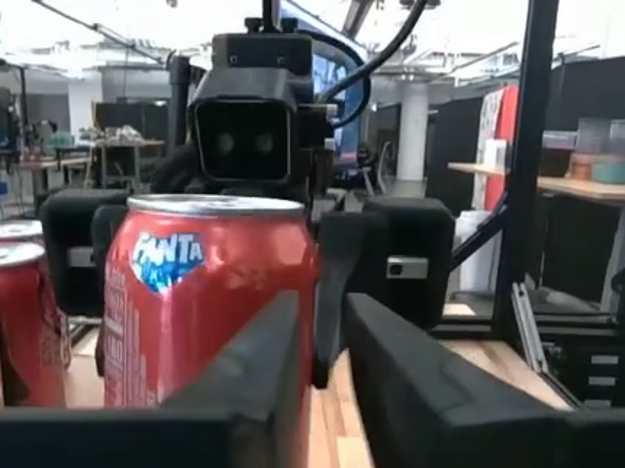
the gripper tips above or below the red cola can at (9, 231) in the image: below
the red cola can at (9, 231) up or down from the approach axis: down
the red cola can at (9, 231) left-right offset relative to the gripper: left 0.21 m
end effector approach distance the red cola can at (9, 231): 0.23 m
